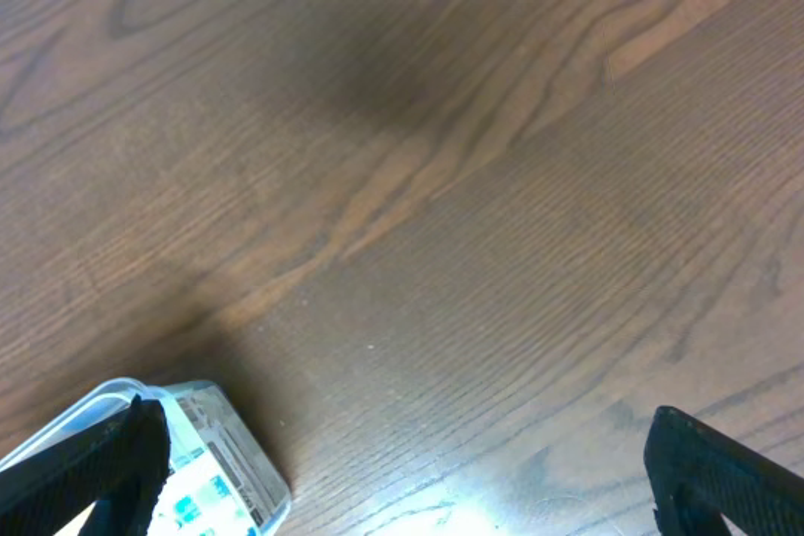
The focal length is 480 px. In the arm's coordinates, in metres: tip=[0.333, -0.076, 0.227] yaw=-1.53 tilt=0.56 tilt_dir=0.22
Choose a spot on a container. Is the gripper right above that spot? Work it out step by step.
Container: pixel (224, 498)
Where the gripper would land: (447, 359)
Offset right in the picture ≈ -0.125 m
Offset up in the picture ≈ -0.077 m
Picture right, in the arm's axes = (cos(yaw), sin(yaw)) = (cos(-1.53), sin(-1.53)) = (0.041, -0.999)
Picture up, in the arm's axes = (-sin(yaw), cos(yaw)) = (0.999, 0.041)
Move = offset right × picture right + offset up × picture up = -0.125 × (0.041, -0.999) + (-0.077) × (0.999, 0.041) = (-0.082, 0.122) m
Target = tip + move = (0.333, -0.076) + (-0.082, 0.122) = (0.251, 0.046) m
Length of the move = √((-0.082)² + 0.122²) = 0.147 m
Lined up (within 0.02 m)? 0.147 ≥ 0.02, so no
